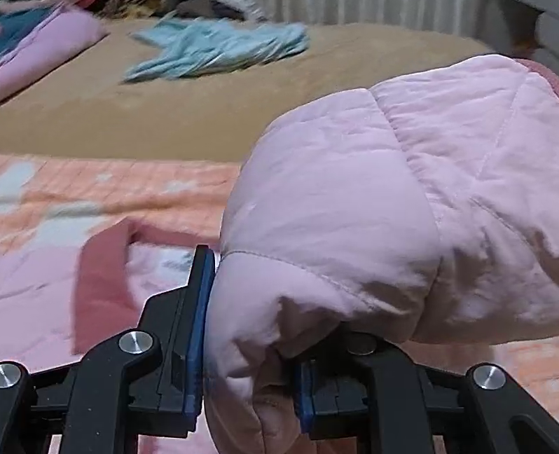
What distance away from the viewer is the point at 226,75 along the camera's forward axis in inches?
39.01

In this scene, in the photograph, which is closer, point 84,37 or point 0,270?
point 0,270

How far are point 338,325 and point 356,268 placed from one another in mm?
12

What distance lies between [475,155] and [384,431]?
0.220 ft

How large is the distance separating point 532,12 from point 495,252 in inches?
107.18

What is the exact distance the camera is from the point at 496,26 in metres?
2.34

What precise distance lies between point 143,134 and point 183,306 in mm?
707

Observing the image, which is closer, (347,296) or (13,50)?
(347,296)

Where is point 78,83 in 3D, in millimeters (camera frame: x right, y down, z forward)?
(-510, -352, 956)

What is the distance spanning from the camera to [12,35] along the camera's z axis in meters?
0.97

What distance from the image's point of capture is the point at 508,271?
0.09 metres

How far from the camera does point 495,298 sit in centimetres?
8.9

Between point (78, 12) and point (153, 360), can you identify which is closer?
point (153, 360)

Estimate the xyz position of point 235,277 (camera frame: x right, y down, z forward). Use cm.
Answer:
(-0.9, 1.0, 8.6)

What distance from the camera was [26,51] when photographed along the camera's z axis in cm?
96.5

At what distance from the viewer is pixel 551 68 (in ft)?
5.39

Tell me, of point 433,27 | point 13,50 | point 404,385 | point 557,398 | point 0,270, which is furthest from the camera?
point 433,27

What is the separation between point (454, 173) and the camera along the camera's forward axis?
9.3 cm

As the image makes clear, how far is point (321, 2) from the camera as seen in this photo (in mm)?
2350

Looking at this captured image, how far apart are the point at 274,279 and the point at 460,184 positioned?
1.83 inches

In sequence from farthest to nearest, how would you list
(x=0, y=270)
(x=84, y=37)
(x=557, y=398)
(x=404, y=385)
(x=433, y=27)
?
(x=433, y=27)
(x=84, y=37)
(x=0, y=270)
(x=557, y=398)
(x=404, y=385)

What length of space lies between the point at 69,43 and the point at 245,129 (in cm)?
79.7

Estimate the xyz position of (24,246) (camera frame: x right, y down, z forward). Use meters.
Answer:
(-0.325, 0.037, 0.484)
